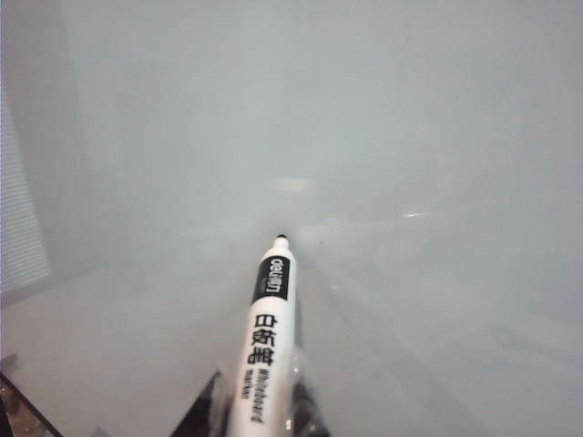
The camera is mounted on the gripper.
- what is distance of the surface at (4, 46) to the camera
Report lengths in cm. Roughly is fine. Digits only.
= 40
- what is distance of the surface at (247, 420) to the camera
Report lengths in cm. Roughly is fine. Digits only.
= 8
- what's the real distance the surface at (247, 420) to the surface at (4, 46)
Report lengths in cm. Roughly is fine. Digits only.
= 47
